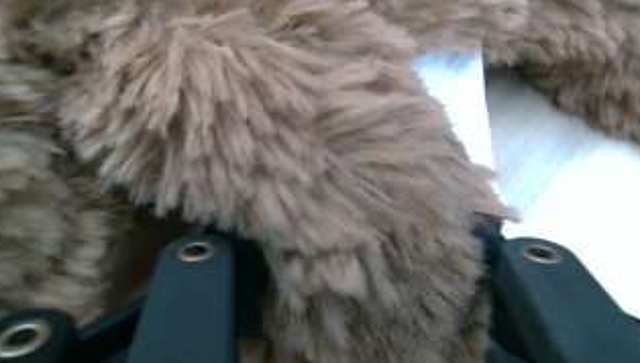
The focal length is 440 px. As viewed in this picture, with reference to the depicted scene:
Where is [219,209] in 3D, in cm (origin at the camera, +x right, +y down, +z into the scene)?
(-1.8, 0.5, 7.8)

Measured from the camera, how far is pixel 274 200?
0.249 ft

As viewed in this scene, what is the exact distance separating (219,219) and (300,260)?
17 millimetres

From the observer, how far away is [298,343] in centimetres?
7.8

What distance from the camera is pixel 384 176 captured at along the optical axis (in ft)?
0.256

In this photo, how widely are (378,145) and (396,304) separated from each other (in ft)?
0.090

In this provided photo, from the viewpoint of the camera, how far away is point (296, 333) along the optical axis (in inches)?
3.07

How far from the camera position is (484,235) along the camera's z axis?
0.081 meters

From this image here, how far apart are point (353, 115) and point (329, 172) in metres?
0.011

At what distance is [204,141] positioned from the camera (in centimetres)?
7.8

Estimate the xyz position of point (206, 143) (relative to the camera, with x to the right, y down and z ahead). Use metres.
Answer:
(-0.020, -0.007, 0.078)

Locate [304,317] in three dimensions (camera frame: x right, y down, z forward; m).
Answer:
(-0.003, 0.023, 0.077)

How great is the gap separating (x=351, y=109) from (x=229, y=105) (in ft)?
0.072

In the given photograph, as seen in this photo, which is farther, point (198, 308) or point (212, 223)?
point (212, 223)

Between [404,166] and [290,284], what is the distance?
0.093 ft

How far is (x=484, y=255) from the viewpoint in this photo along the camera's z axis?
0.081 meters

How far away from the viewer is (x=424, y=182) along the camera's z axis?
79mm

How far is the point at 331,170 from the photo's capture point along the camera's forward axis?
0.255 feet
